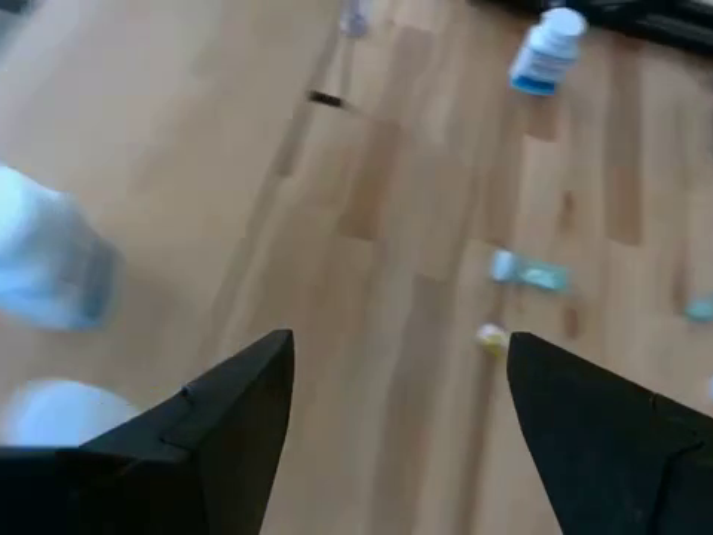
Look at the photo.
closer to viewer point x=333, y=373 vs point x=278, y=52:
point x=278, y=52
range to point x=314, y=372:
39.8 cm
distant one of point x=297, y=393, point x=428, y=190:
point x=428, y=190
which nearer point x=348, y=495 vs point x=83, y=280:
point x=83, y=280
